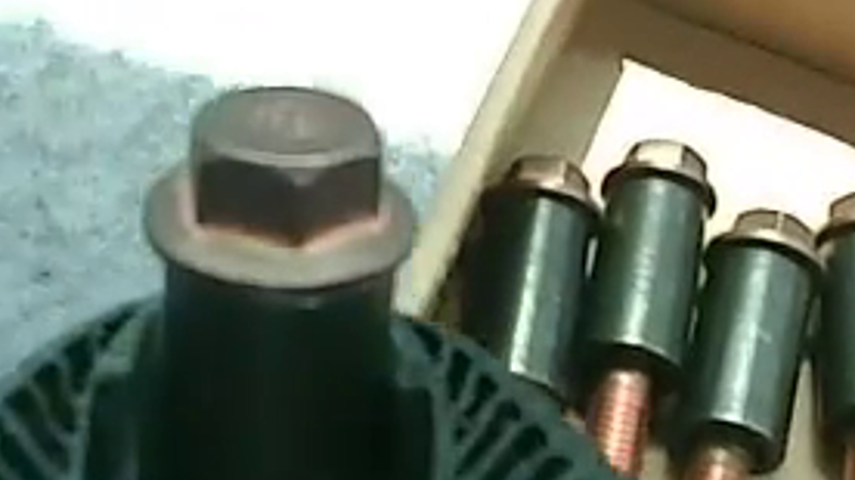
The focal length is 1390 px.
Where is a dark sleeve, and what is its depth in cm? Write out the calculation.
Pixel: (261, 478)
Endpoints: (137, 452), (394, 452)
Apparent span = 394 - 137 = 257 px
Physical span ~ 2.1 cm
Distance = focal length * physical span / apparent span = 1390 * 2.1 / 257 = 11.4 cm
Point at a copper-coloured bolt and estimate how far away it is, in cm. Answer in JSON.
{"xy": [280, 174], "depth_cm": 10.3}
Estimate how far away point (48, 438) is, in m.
0.103
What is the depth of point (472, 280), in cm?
23.5
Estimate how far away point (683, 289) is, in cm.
23.2
